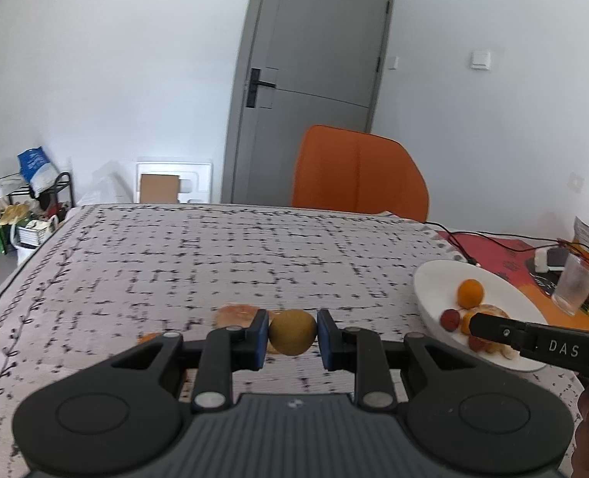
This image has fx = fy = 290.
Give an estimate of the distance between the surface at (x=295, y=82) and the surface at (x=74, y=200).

1.55 meters

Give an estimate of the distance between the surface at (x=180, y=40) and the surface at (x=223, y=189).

0.95 meters

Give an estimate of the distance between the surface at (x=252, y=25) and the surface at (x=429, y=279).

1.61 meters

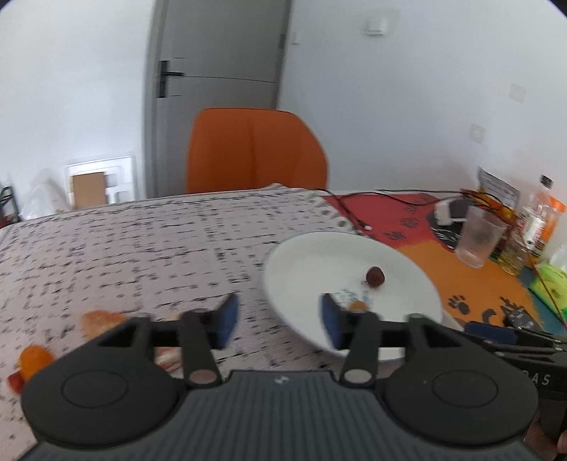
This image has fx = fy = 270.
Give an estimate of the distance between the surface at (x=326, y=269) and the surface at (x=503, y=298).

0.34 meters

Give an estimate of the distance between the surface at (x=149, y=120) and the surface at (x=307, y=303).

1.52 meters

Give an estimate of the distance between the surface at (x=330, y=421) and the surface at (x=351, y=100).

1.24 meters

